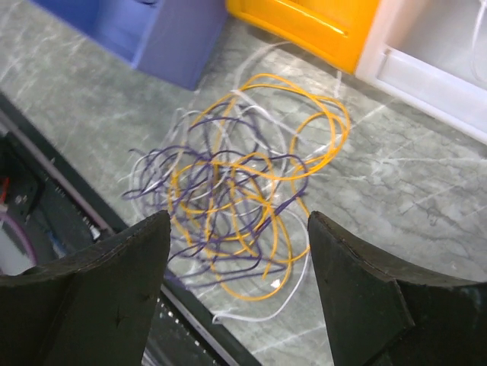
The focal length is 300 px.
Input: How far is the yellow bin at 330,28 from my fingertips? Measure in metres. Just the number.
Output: 0.144
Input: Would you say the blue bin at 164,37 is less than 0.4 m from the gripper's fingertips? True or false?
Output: true
